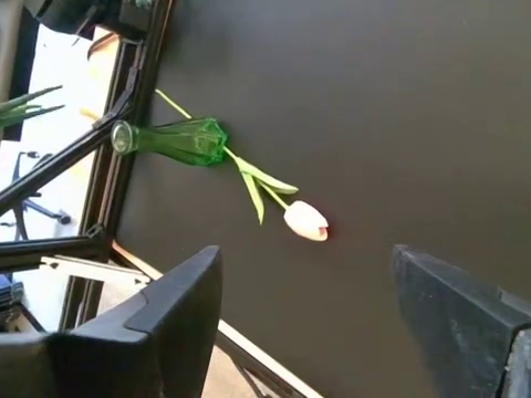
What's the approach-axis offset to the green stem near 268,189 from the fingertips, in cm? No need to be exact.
30 centimeters
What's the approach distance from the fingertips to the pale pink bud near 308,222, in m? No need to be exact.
0.26 meters
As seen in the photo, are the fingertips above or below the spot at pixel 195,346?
Above
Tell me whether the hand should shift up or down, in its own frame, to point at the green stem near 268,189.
Down
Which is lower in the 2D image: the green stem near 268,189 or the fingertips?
The fingertips
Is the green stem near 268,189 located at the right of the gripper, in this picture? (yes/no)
No
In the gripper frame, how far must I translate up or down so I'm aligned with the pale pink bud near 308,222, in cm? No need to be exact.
Down: 10 centimeters
